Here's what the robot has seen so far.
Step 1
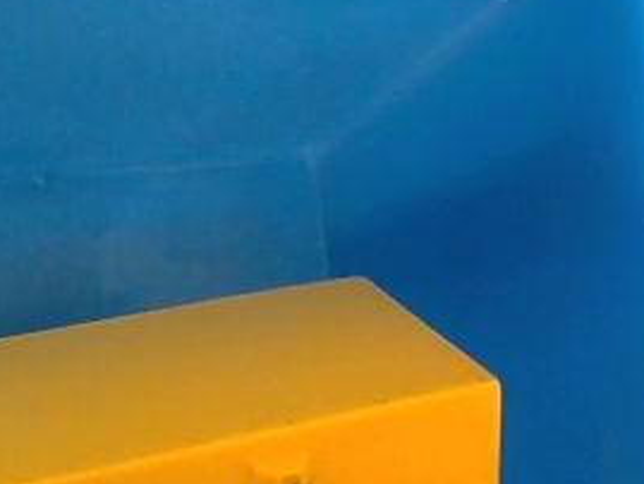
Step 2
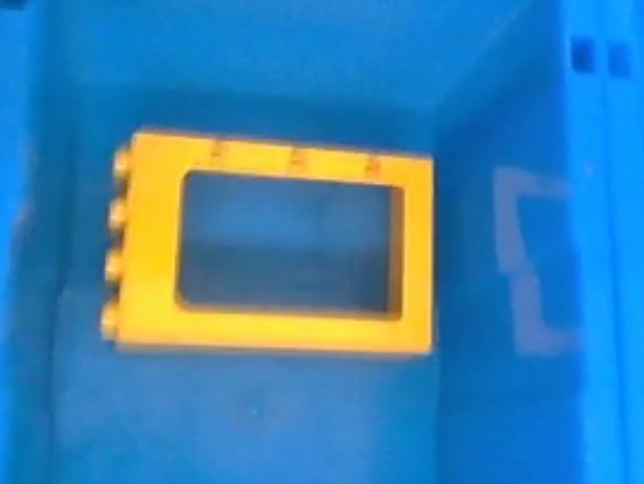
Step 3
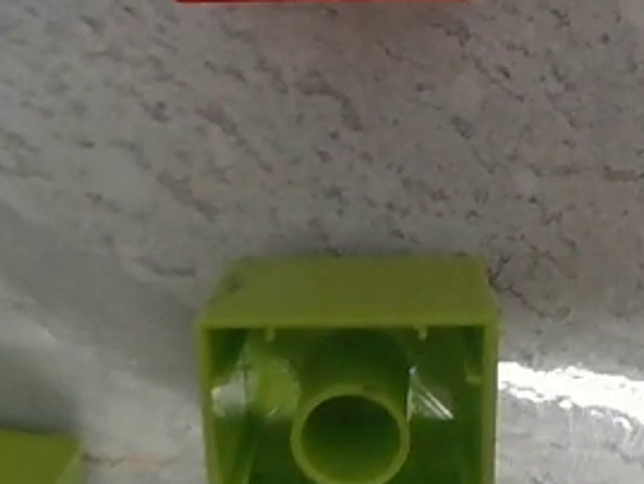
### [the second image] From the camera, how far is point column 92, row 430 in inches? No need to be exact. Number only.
12

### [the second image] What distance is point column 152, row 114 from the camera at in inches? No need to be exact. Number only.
13

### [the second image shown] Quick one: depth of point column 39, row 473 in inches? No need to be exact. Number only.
11

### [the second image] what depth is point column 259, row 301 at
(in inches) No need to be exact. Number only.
13

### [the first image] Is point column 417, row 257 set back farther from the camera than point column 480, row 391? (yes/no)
yes

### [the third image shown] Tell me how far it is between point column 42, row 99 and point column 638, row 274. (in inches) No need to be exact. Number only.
3

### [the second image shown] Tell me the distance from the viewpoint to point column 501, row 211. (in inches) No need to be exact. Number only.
11

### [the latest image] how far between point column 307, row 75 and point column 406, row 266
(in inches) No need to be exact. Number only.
1

